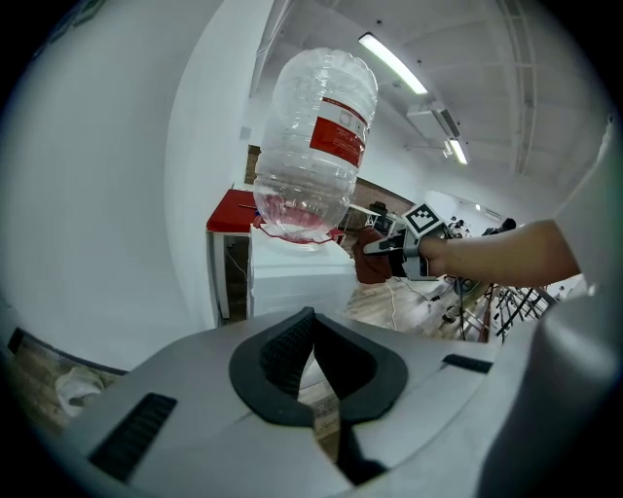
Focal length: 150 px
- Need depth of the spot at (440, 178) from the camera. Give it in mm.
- 3413 mm.
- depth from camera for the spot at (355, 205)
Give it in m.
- 3.110 m.
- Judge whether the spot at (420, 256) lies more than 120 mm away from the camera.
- Yes.
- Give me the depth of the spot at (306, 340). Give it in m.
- 0.095 m.
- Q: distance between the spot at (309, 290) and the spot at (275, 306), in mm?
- 83 mm.
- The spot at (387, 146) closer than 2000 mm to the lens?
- No.
